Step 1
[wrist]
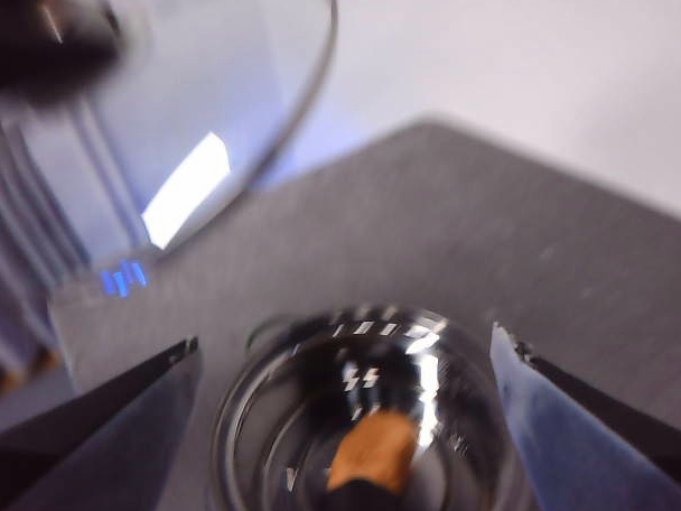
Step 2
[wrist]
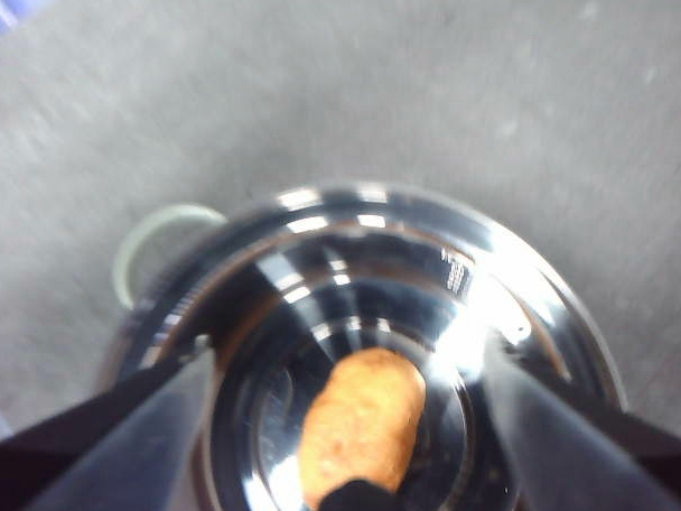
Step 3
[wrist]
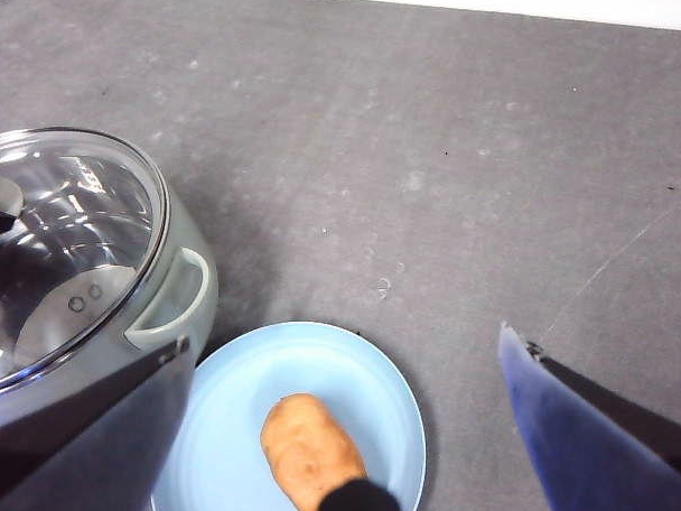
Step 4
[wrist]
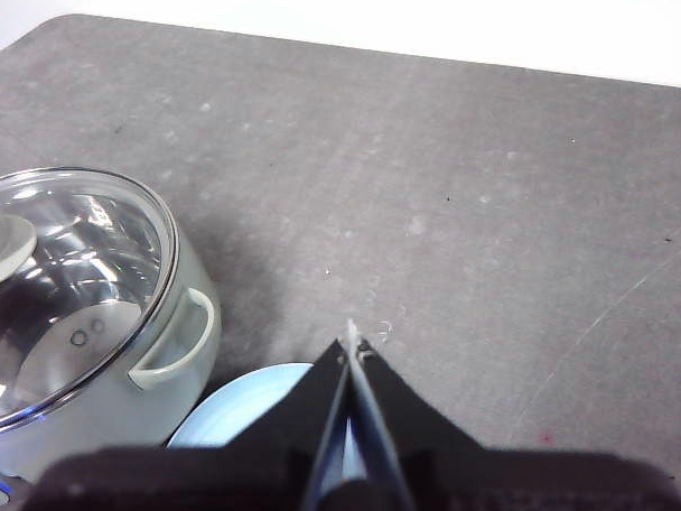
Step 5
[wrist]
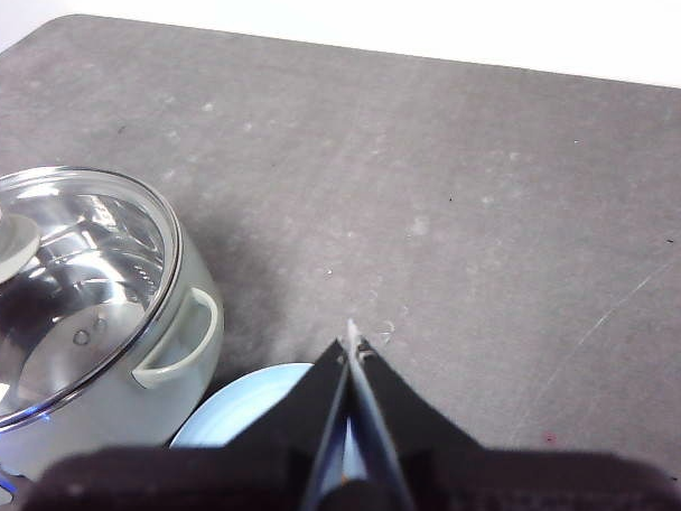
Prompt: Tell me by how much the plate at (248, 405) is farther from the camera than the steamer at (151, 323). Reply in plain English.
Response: Close to 8.5 centimeters.

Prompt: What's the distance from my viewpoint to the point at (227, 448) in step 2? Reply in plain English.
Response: 30.4 centimeters, roughly.

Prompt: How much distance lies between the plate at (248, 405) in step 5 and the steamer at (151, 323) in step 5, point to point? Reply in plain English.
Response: Estimated: 12.5 centimeters.

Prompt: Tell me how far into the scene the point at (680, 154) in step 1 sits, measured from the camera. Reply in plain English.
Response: It's about 66.6 centimeters away.

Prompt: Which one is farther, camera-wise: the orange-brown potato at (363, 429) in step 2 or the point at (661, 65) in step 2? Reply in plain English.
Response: It's the point at (661, 65) in step 2.

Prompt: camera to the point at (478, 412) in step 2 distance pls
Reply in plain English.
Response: It's about 30.0 centimeters away.

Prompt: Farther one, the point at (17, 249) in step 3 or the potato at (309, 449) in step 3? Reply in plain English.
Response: The point at (17, 249) in step 3 is more distant.

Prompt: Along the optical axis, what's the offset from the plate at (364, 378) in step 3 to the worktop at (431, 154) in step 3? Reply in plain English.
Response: The worktop at (431, 154) in step 3 is farther by 14.0 centimeters.

